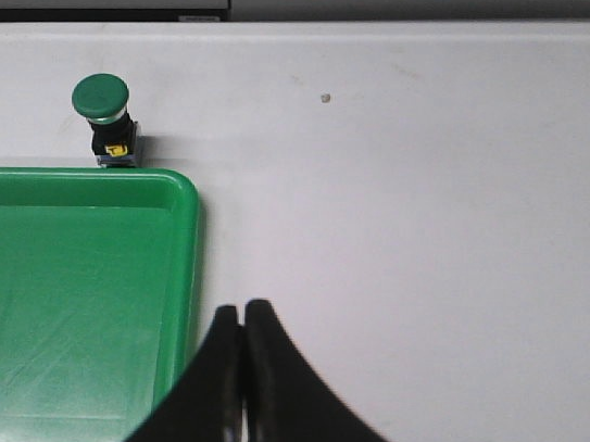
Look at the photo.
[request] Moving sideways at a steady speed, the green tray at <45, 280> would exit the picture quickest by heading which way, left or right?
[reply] Left.
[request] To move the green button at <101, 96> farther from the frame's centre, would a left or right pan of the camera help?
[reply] Right.
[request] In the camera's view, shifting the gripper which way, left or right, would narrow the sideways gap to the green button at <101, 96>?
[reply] Left.
